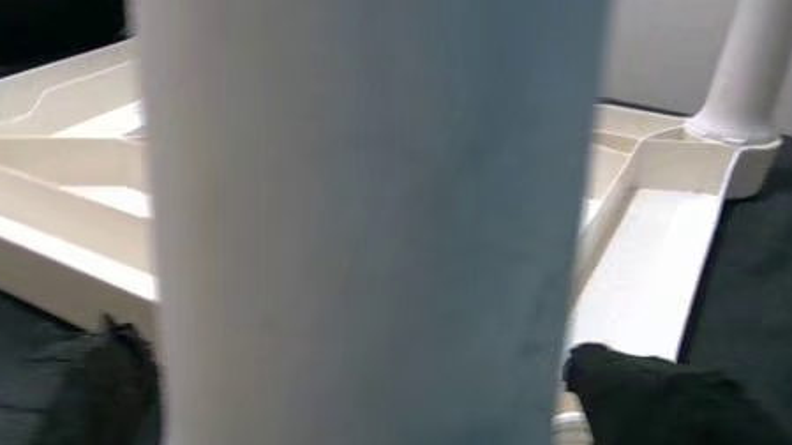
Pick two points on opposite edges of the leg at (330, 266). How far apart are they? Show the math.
Real span ~ 3.7 cm
Edges: (157, 266), (570, 266)
Apparent span = 570 - 157 = 413 px
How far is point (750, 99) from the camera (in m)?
0.452
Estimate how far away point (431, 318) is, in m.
0.058
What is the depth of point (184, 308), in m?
0.066
